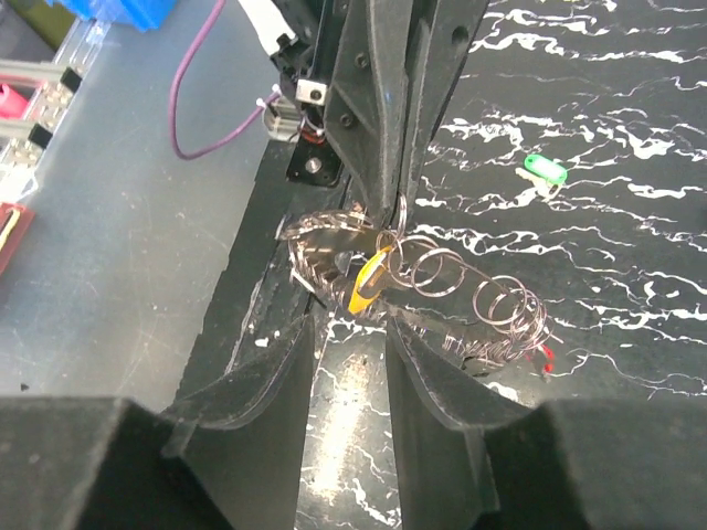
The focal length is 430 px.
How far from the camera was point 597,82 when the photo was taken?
505mm

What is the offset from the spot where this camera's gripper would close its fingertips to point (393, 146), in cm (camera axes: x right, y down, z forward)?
(1.7, -6.8, 2.1)

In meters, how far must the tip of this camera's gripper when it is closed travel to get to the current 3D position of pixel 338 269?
0.048

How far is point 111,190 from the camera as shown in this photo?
24.33 inches

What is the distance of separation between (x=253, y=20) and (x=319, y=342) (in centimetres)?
34.0

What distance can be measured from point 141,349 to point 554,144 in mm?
544

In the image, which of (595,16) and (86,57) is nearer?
(595,16)

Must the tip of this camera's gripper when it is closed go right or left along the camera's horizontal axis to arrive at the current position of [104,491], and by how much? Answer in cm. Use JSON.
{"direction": "left", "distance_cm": 1.7}

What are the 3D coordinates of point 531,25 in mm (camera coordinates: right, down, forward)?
(228, -312, 550)

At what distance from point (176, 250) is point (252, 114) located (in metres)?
0.214

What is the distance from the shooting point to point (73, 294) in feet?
1.882

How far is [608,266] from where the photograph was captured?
0.438 meters

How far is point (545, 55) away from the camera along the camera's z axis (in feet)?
1.742

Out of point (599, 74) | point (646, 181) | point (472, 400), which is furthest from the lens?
point (599, 74)

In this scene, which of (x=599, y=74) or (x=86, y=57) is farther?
(x=86, y=57)

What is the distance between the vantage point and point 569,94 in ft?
1.666

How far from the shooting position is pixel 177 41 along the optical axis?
68.8 cm

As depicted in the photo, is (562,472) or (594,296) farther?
(594,296)

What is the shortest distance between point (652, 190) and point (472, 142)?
197 millimetres

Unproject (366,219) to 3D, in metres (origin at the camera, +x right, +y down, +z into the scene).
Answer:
(0.005, -0.021, 0.185)

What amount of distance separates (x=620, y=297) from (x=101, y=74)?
81.2 centimetres

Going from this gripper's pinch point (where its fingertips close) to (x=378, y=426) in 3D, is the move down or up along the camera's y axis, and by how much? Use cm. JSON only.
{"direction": "down", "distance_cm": 13.9}

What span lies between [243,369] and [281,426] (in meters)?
0.018

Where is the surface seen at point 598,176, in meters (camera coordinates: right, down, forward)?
(0.267, -0.102, 0.469)

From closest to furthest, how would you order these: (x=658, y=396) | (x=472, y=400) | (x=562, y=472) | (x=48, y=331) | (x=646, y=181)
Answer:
(x=562, y=472) < (x=472, y=400) < (x=658, y=396) < (x=646, y=181) < (x=48, y=331)

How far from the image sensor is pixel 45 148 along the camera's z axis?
0.676m

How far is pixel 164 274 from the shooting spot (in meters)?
0.552
